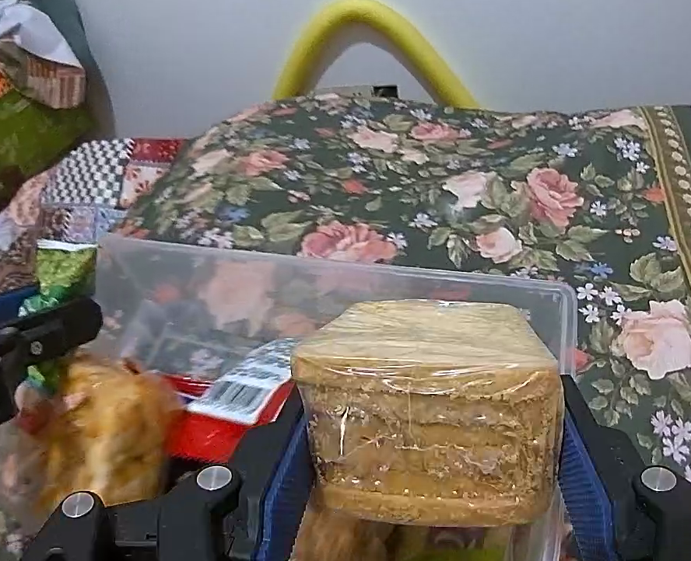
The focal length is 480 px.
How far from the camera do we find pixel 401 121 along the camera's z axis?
1.803 feet

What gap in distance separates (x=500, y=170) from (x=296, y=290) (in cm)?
22.8

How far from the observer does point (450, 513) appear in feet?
0.296

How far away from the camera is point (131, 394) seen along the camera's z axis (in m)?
0.150

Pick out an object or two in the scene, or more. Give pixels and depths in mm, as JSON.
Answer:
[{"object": "yellow-orange snack bag", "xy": [110, 422], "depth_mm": 144}, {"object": "plastic-wrapped tan wafer block", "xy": [430, 416], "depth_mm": 90}]

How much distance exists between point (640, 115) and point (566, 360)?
365 mm

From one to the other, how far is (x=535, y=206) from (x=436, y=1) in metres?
0.949

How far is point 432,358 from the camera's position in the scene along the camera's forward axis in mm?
94

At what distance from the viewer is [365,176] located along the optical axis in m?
0.434

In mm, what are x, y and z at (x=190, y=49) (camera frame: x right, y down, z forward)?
(-485, -669, 1260)

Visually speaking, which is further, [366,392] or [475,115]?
[475,115]

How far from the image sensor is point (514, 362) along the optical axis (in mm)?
89

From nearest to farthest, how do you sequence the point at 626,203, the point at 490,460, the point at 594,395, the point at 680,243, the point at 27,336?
the point at 490,460
the point at 27,336
the point at 594,395
the point at 680,243
the point at 626,203

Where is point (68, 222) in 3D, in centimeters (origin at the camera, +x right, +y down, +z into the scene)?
(-51.5, -10.0, 77.7)

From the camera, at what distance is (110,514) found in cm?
7.3

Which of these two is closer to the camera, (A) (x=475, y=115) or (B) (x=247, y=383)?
(B) (x=247, y=383)

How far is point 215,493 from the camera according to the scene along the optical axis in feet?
0.250

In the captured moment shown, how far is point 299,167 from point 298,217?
0.312 feet
